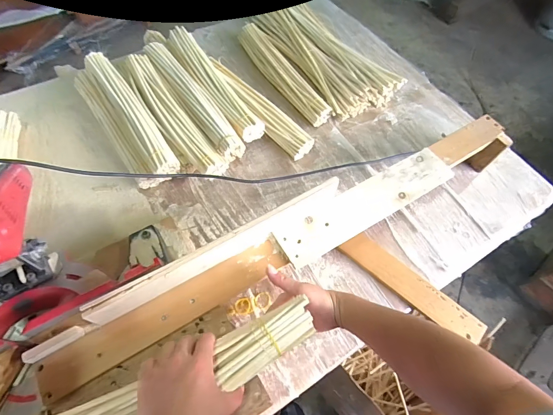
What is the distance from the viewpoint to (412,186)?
2.024 ft

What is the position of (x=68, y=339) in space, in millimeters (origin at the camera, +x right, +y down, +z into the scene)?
(-289, 184, 460)

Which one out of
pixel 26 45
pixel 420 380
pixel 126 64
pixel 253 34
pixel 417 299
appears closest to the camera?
pixel 420 380

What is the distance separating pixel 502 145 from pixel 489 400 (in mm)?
564

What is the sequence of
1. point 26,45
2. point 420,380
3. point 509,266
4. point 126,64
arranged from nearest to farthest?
point 420,380 < point 126,64 < point 509,266 < point 26,45

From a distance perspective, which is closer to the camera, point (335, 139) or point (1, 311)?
point (1, 311)

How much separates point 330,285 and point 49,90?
93.2 centimetres

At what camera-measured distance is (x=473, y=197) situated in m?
0.771

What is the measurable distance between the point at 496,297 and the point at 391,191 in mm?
1285

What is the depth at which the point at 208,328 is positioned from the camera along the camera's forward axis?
1.645 ft

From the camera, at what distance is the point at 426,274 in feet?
2.253

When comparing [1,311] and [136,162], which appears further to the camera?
[136,162]

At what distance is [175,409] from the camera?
0.340m

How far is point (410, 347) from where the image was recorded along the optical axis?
409 mm

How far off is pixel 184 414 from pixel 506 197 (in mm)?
803

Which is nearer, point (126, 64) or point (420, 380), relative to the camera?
point (420, 380)

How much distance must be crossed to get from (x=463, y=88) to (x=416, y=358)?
7.119 feet

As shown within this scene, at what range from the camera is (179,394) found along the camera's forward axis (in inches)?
13.73

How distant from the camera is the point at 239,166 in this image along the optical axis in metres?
0.789

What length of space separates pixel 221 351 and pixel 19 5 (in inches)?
84.92

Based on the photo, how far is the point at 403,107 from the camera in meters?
0.883

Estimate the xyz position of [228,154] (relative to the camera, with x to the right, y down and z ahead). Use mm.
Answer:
(-103, -113, 701)

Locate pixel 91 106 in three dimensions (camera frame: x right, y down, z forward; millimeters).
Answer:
(-456, -249, 816)
